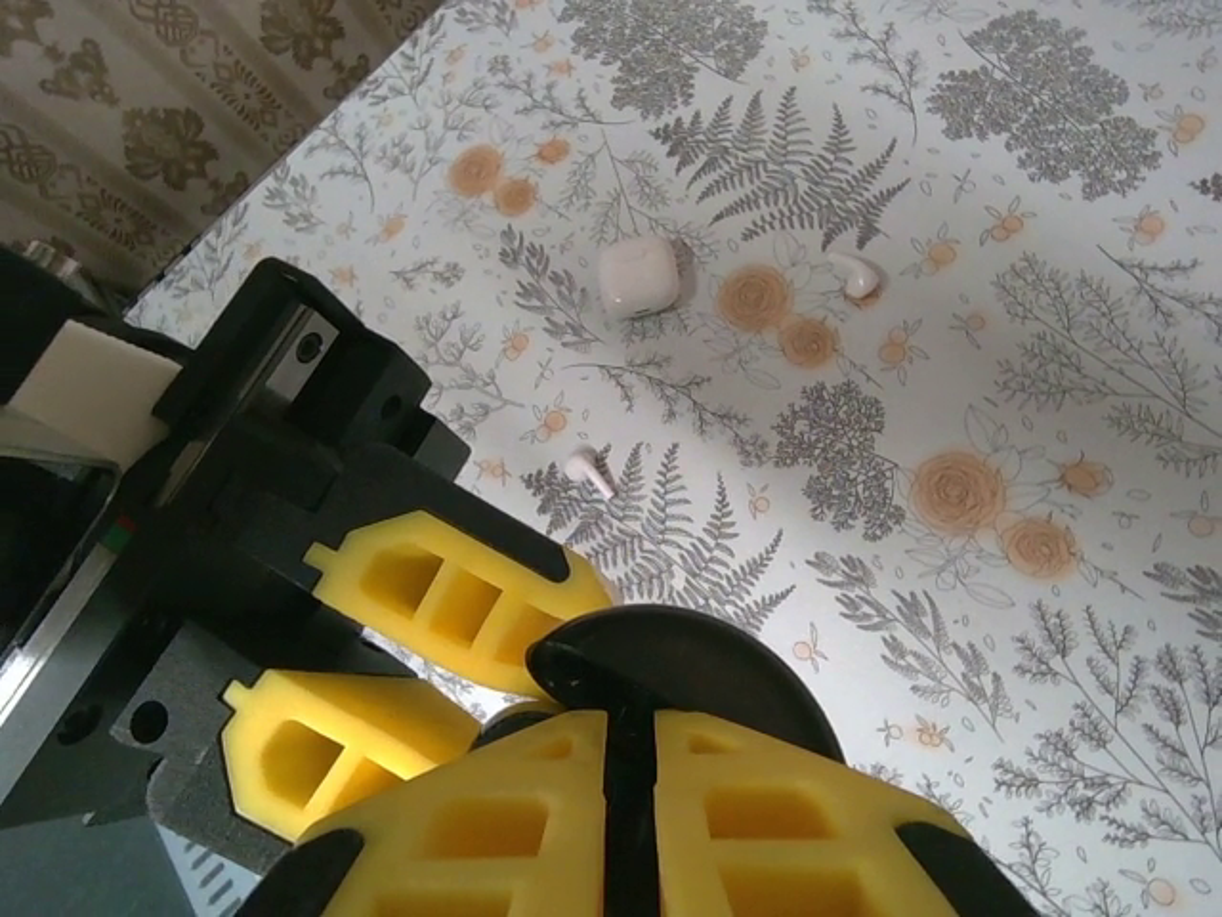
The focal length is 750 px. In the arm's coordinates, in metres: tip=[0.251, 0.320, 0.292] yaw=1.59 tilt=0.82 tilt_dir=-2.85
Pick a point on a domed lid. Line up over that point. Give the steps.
Domed lid: at (669, 669)
Spot straight below the gripper: (789, 729)
Error right in the picture ~ 0.006 m, ignoring height (the point only appears left of the landing spot because of the viewpoint)
Error up in the picture ~ 0.009 m
Picture right, in the arm's axes = (cos(yaw), sin(yaw)) = (cos(1.59), sin(1.59)) = (-0.019, 1.000)
Picture up, in the arm's axes = (-sin(yaw), cos(yaw)) = (-1.000, -0.019)
Move = error right * picture right + error up * picture up = 0.006 * (-0.019, 1.000) + 0.009 * (-1.000, -0.019) = (-0.009, 0.006) m
Target = tip + move = (0.251, 0.320) + (-0.009, 0.006) = (0.242, 0.326) m
Length of the move = sqrt((-0.009)**2 + 0.006**2) = 0.011 m
Lined up already (within 0.02 m)? 0.011 < 0.02, so yes
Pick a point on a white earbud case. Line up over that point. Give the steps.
White earbud case: at (638, 277)
Spot straight below the gripper: (789, 729)
Error right in the picture ~ -0.057 m
Error up in the picture ~ 0.237 m
Picture right, in the arm's axes = (cos(yaw), sin(yaw)) = (cos(1.59), sin(1.59)) = (-0.019, 1.000)
Picture up, in the arm's axes = (-sin(yaw), cos(yaw)) = (-1.000, -0.019)
Move = error right * picture right + error up * picture up = -0.057 * (-0.019, 1.000) + 0.237 * (-1.000, -0.019) = (-0.236, -0.062) m
Target = tip + move = (0.251, 0.320) + (-0.236, -0.062) = (0.015, 0.258) m
Length of the move = sqrt((-0.236)**2 + (-0.062)**2) = 0.244 m
Lined up already (within 0.02 m)? 0.244 >= 0.02, so no
